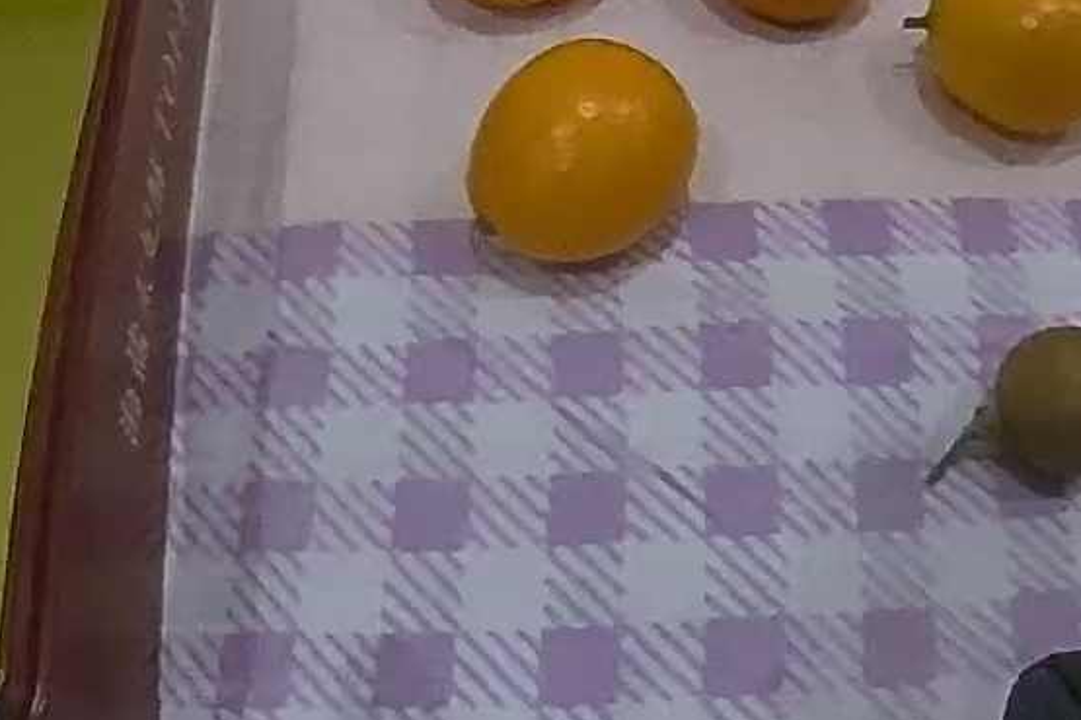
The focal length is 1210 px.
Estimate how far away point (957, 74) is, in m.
0.218
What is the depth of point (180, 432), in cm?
20.6
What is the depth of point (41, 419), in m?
0.153
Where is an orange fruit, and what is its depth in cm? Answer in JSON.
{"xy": [581, 160], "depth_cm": 19.7}
